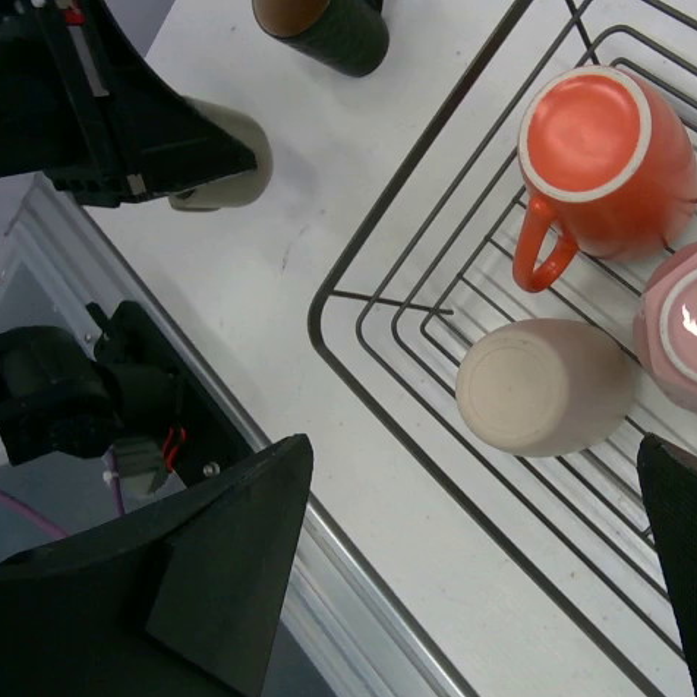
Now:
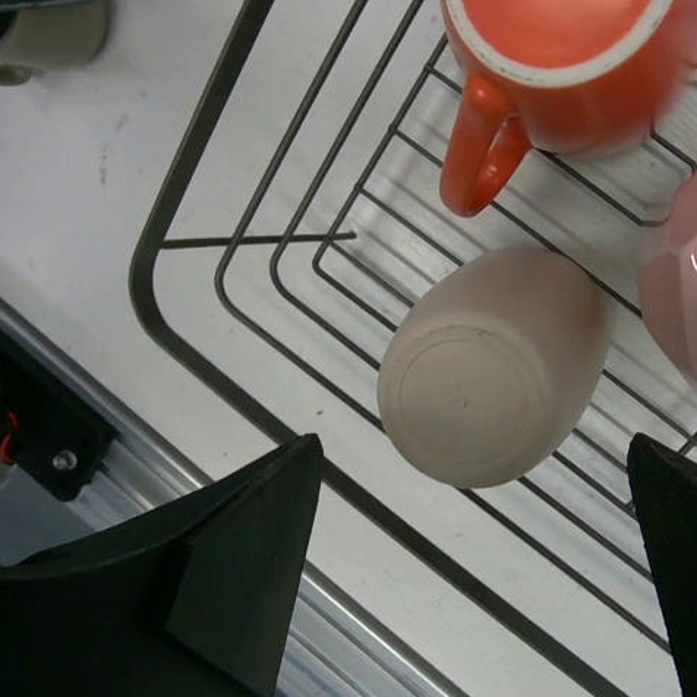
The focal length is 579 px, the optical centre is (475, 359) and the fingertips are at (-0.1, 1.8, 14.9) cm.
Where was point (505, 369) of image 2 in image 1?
[538, 367]
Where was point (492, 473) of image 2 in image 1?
[526, 438]
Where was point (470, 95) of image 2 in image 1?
[531, 208]
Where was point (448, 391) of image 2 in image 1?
[500, 379]
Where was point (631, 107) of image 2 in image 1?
[638, 222]
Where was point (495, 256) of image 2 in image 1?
[547, 319]
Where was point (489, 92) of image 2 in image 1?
[541, 205]
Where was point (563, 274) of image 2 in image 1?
[594, 335]
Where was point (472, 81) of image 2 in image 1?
[532, 199]
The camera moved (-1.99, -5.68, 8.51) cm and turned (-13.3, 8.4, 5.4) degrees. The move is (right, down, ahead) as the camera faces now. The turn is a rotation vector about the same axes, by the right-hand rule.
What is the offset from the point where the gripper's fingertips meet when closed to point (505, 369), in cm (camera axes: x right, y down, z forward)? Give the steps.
In image 1: (538, 367)
Lens distortion: small
With the camera's turn undone = (538, 367) rotated by (13.3, -8.4, -5.4) degrees = (447, 229)
Parallax in y = 229 - 369 = -140 px
Pixels from centre = 229 - 359 = -130 px
Depth = (focal length * move down - pixels from centre * move ahead) / parallax = (579 * (-5.68) - (-130) * 8.51) / (-140) = (-3288.72 - (-1106.3)) / (-140) = -2182.42 / (-140) = 15.6 cm
Right of the camera = (x - centre x) * depth / focal length = (505 - 475) * 15.6 / 579 = 0.8 cm
Down from the camera = (y - centre y) * depth / focal length = (369 - 359) * 15.6 / 579 = 0.3 cm
From the fingertips = (right, down, depth) - fingertips = (0.8, 0.3, 15.6) - (-0.1, 1.8, 14.9) = (0.9, -1.5, 0.7) cm
Between the fingers? no
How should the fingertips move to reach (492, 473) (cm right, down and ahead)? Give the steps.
In image 1: (526, 438)
Lens distortion: small
With the camera's turn undone = (526, 438) rotated by (13.3, -8.4, -5.4) degrees = (441, 302)
Parallax in y = 302 - 473 = -171 px
Pixels from centre = 302 - 359 = -57 px
Depth = (focal length * move down - pixels from centre * move ahead) / parallax = (579 * (-5.68) - (-57) * 8.51) / (-171) = (-3288.72 - (-485.07)) / (-171) = -2803.65 / (-171) = 16.4 cm
Right of the camera = (x - centre x) * depth / focal length = (492 - 475) * 16.4 / 579 = 0.5 cm
Down from the camera = (y - centre y) * depth / focal length = (473 - 359) * 16.4 / 579 = 3.2 cm
From the fingertips = (right, down, depth) - fingertips = (0.5, 3.2, 16.4) - (-0.1, 1.8, 14.9) = (0.6, 1.4, 1.5) cm
Between the fingers? no
